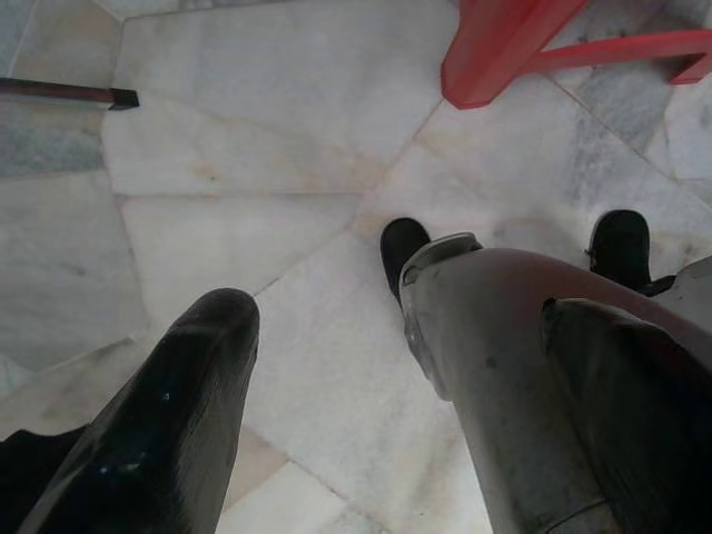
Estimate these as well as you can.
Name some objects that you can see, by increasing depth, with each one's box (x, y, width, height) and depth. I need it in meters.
1. black shoe: [589, 210, 62, 83]; 0.584 m
2. black shoe: [380, 218, 51, 86]; 0.593 m

